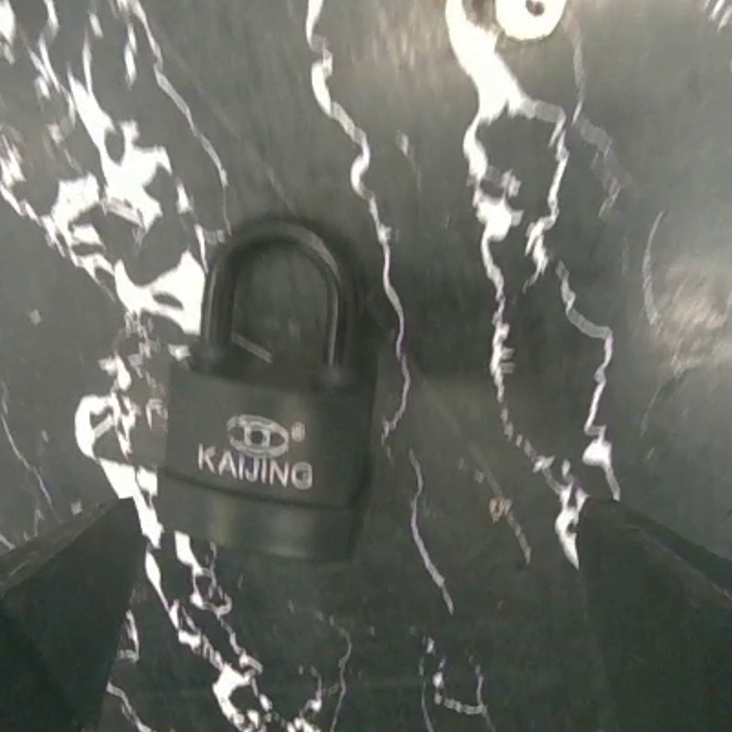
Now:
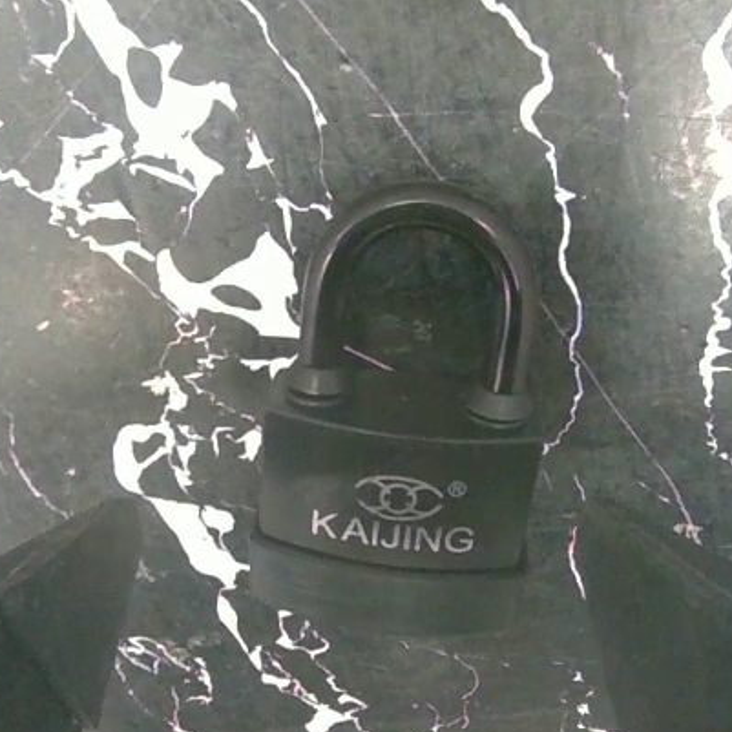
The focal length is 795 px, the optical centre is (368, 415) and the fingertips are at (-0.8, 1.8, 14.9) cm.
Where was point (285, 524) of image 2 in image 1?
[179, 458]
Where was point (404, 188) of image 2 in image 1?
[270, 221]
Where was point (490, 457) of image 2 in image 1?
[323, 407]
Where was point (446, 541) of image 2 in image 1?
[292, 474]
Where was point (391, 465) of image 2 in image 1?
[252, 409]
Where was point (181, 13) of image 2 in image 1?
[139, 105]
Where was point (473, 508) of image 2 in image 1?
[311, 447]
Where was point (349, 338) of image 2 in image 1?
[240, 330]
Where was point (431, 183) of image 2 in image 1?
[290, 219]
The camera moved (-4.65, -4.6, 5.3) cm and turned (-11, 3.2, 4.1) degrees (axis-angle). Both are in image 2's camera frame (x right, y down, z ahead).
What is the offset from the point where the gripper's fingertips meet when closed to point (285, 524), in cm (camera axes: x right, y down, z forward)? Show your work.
Match in image 1: (179, 458)
Lens distortion: small
Without the rotation = (179, 458) rotated by (11, -3.2, -4.1) degrees = (128, 320)
Parallax in y = 320 - 524 = -204 px
Pixels from centre = 320 - 415 = -95 px
Depth = (focal length * move down - pixels from centre * move ahead) / parallax = (795 * (-4.6) - (-95) * 5.3) / (-204) = (-3657 - (-503.5)) / (-204) = -3153.5 / (-204) = 15.5 cm
Right of the camera = (x - centre x) * depth / focal length = (285 - 368) * 15.5 / 795 = -1.6 cm
Down from the camera = (y - centre y) * depth / focal length = (524 - 415) * 15.5 / 795 = 2.1 cm
From the fingertips = (right, down, depth) - fingertips = (-1.6, 2.1, 15.5) - (-0.8, 1.8, 14.9) = (-0.8, 0.3, 0.6) cm
Is that point where the fingertips would close? yes
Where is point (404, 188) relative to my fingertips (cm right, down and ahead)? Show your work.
Match in image 1: (270, 221)
Lens distortion: small
Without the rotation = (270, 221) rotated by (11, -3.2, -4.1) degrees = (196, 57)
Parallax in x = 196 - 404 = -208 px
Pixels from centre = 196 - 368 = -172 px
Depth = (focal length * move right - pixels from centre * move ahead) / parallax = (795 * (-4.65) - (-172) * 5.3) / (-208) = (-3696.75 - (-911.6)) / (-208) = -2785.15 / (-208) = 13.4 cm
Right of the camera = (x - centre x) * depth / focal length = (404 - 368) * 13.4 / 795 = 0.6 cm
Down from the camera = (y - centre y) * depth / focal length = (188 - 415) * 13.4 / 795 = -3.8 cm
From the fingertips = (right, down, depth) - fingertips = (0.6, -3.8, 13.4) - (-0.8, 1.8, 14.9) = (1.4, -5.6, -1.5) cm
Is that point where the fingertips would close? no
